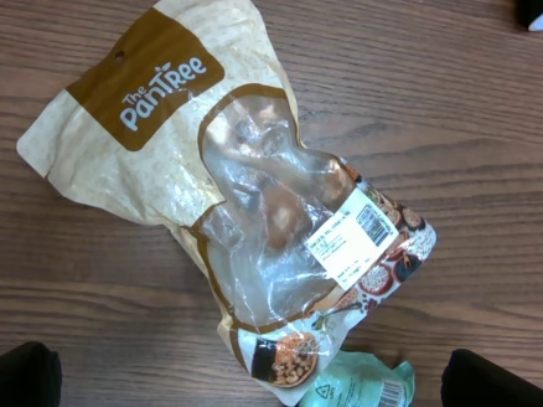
Is the white barcode label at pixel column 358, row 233 more than 3 inches wide from edge to edge?
A) Yes
B) No
B

Which direction, right or left, would a robot push the brown snack bag at pixel column 163, row 142 to get it to the white barcode label?
A) right
B) left
A

To get the brown snack bag at pixel column 163, row 142 onto the white barcode label, is the required image direction down or up?
A) up
B) down
B

